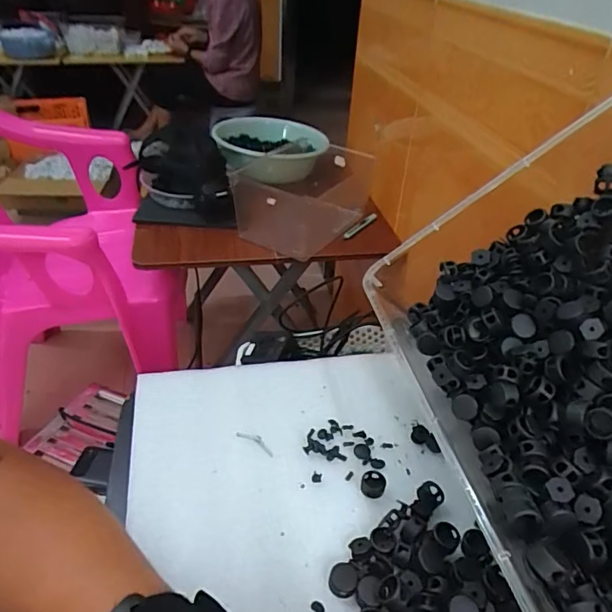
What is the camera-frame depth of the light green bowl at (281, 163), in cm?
117.1
